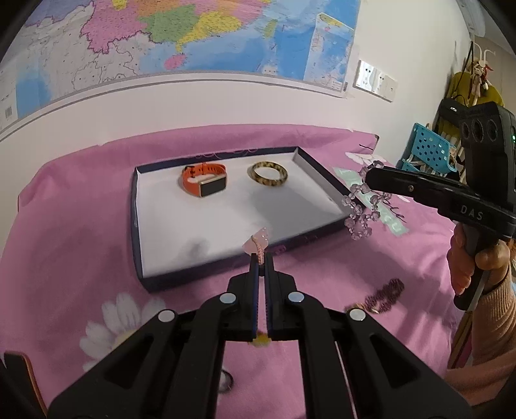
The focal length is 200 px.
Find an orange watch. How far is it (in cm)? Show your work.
Position in the image: (208, 187)
Edge pixels: (182, 184), (226, 175)
Span in pixels = √((226 - 182)² + (184 - 175)²) = 45 px
True span ≈ 6.3 cm
Distance = focal length × true span / span in pixels = 200 × 6.3 / 45 = 28.0 cm
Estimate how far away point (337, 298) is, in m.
0.19
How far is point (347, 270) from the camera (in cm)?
21.5
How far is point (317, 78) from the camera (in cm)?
38.5
